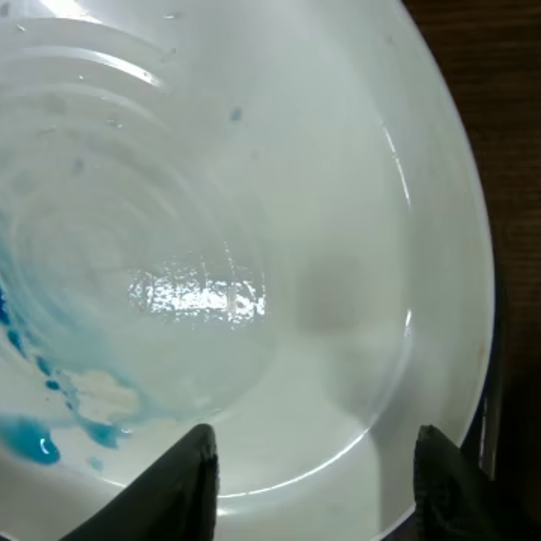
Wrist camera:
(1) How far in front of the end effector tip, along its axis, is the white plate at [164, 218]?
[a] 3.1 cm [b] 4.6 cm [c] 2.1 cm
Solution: [b] 4.6 cm
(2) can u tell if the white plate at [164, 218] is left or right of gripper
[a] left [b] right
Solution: [a] left
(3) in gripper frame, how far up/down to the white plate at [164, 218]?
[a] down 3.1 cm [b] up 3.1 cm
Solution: [b] up 3.1 cm
